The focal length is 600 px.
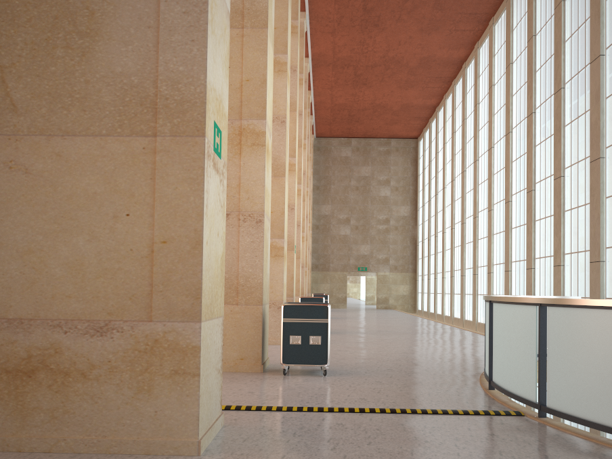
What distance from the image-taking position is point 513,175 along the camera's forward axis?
98.8 ft

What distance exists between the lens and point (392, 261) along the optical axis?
198 ft

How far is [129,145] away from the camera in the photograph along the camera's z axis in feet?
22.4

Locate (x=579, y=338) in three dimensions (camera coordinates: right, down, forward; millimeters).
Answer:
(3611, 1434, 7788)

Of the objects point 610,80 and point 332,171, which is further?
point 332,171

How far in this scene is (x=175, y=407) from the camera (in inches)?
256

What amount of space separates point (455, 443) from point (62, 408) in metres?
4.57

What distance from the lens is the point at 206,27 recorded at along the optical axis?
691 centimetres

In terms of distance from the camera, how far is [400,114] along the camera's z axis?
2099 inches

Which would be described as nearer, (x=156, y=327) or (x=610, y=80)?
(x=156, y=327)

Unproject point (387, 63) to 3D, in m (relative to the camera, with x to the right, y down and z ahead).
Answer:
(5.56, -11.28, 41.58)

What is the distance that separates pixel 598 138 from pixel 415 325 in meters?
14.9

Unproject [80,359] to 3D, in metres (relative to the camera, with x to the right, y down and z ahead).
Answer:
(-2.49, 1.43, 6.58)

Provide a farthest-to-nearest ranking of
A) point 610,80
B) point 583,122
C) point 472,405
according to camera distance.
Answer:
point 583,122
point 610,80
point 472,405

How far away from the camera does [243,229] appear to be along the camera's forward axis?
1332 centimetres

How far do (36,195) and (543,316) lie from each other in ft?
22.8

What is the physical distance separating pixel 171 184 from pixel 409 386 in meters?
6.79

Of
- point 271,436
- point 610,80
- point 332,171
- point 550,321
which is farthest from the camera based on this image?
point 332,171

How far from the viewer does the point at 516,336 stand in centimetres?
949

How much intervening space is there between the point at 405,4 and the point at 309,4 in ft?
17.1

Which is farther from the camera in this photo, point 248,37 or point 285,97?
point 285,97

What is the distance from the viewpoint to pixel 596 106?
68.1 feet

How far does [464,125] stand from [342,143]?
21904mm
